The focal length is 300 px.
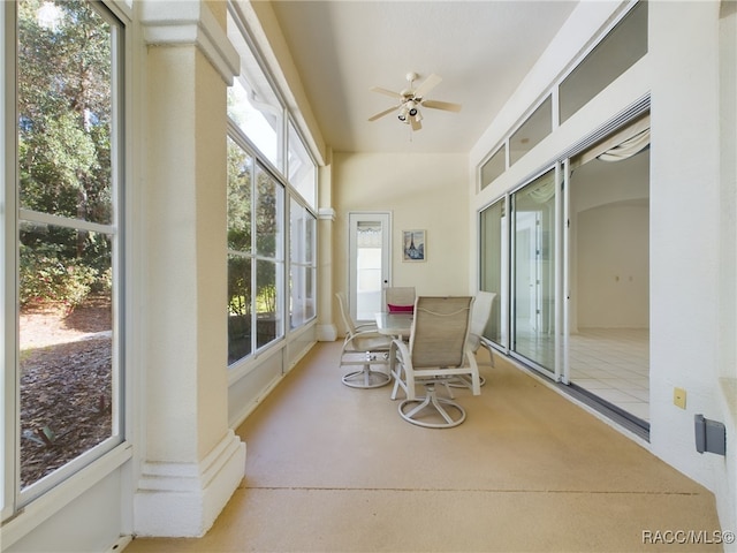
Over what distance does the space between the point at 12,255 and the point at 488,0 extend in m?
3.39

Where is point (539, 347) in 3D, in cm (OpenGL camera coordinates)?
(192, -80, -340)

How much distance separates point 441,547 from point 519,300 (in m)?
3.21

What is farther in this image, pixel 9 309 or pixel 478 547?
pixel 478 547

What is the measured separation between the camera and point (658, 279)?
1.78 metres

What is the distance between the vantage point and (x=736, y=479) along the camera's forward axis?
3.47 ft

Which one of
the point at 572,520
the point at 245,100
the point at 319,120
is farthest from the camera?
the point at 319,120

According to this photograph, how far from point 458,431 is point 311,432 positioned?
1023mm

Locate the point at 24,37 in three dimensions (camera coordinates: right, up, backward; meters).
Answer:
(-1.03, 0.71, -0.91)

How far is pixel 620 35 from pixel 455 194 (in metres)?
3.43

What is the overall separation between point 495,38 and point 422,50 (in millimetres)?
693

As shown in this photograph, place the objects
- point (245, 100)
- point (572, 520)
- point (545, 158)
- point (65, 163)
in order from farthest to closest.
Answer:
point (545, 158)
point (245, 100)
point (572, 520)
point (65, 163)

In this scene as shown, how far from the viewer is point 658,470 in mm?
1668

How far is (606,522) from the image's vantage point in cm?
132

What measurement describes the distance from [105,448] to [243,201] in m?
1.86

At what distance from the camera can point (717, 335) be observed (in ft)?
4.74

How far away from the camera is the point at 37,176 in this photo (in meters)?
0.96

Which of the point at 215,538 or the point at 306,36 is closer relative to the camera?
the point at 215,538

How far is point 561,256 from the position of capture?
288 cm

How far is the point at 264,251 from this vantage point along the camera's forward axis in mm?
2957

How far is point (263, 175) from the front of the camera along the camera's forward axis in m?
2.88

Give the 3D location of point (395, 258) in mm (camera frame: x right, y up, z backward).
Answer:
(505, 333, -5652)

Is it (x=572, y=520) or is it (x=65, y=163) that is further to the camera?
(x=572, y=520)
